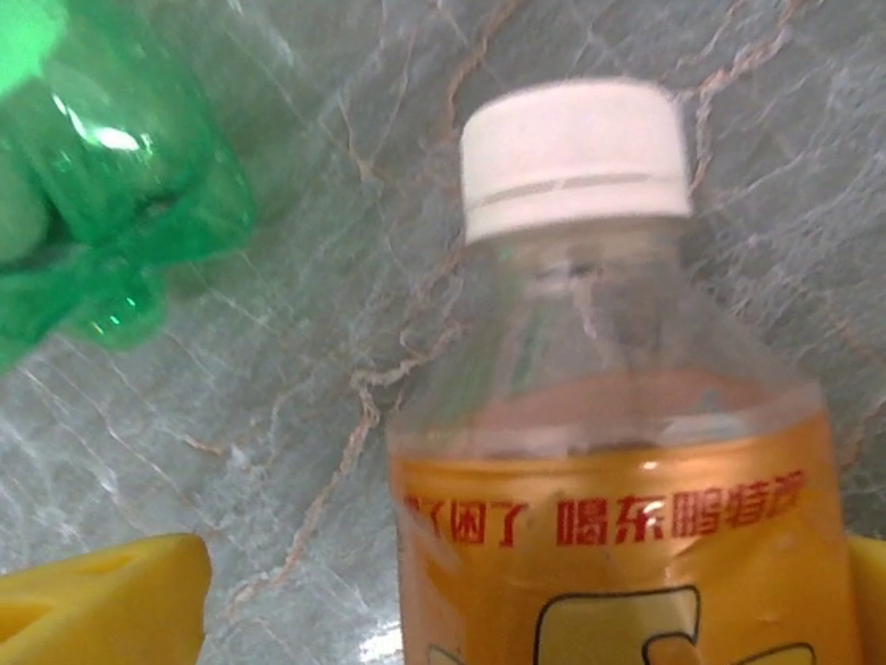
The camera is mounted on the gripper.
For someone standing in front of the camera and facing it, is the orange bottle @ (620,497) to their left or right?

left

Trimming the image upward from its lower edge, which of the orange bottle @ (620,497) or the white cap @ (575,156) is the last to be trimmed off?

the white cap

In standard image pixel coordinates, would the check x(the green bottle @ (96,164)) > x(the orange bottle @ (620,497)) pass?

no

